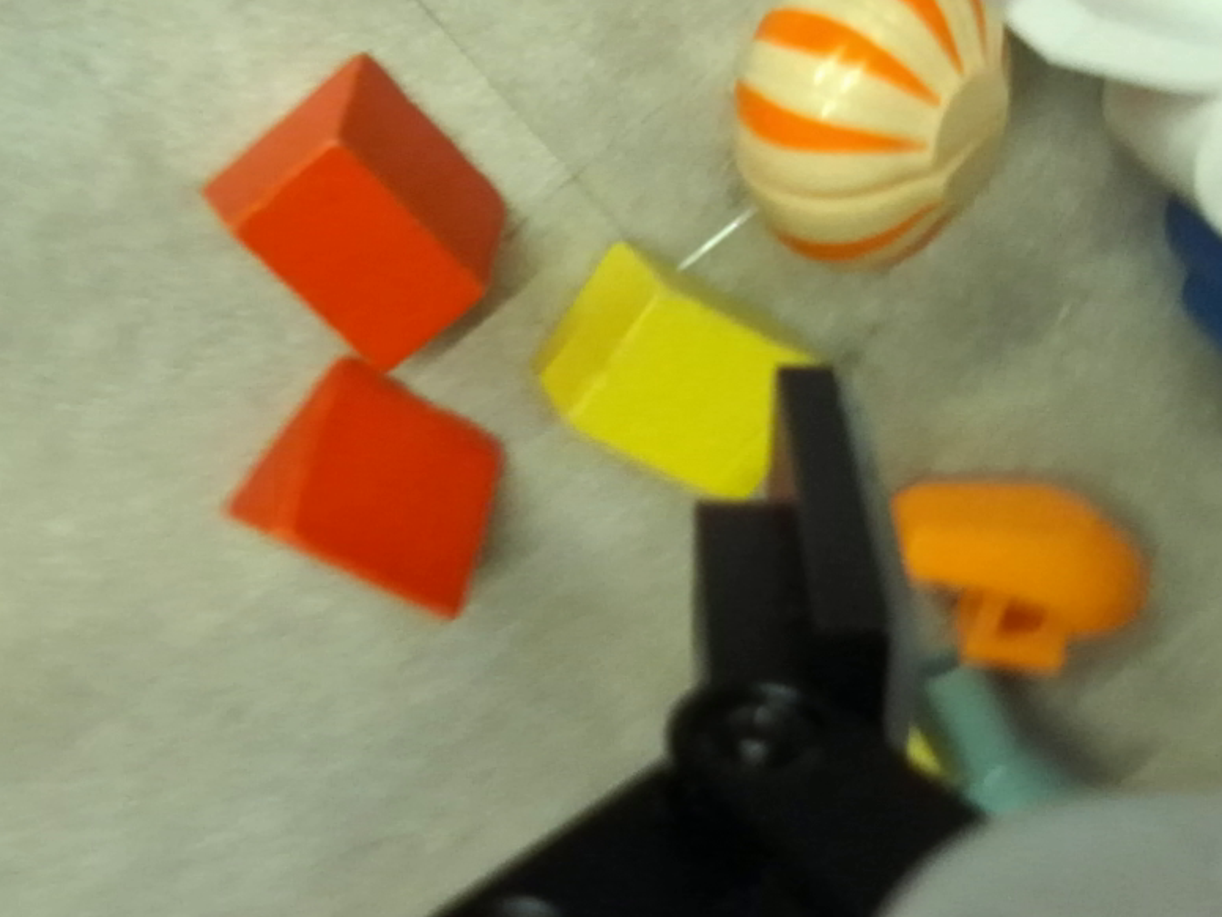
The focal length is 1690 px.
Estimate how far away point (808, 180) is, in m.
0.280
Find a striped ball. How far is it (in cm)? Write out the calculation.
Location: (868, 109)
Edge pixels: (734, 104), (1007, 110)
Apparent span = √((1007 − 734)² + (110 − 104)²) = 273 px
True span ≈ 4.7 cm
Depth = focal length × true span ÷ apparent span = 1690 × 4.7 ÷ 273 = 29.1 cm
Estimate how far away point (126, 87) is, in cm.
30.0
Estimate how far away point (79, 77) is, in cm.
29.7
